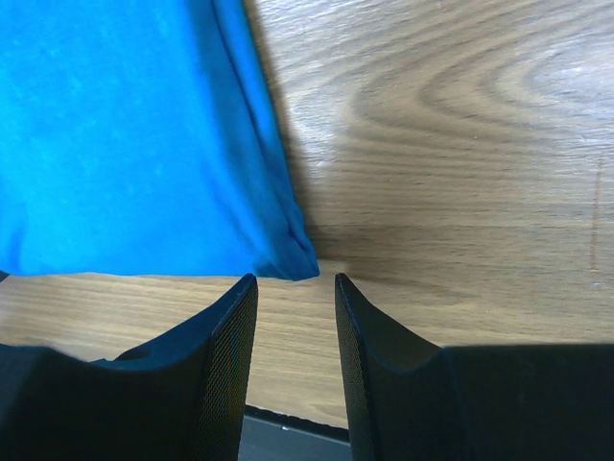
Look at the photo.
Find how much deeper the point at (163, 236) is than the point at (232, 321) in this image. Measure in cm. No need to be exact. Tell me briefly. I'd say 6 cm.
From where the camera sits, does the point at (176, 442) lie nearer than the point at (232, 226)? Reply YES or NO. YES
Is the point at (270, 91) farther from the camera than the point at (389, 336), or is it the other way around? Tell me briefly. The point at (270, 91) sits farther back.
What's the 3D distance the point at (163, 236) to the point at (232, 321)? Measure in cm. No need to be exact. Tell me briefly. I get 7 cm.
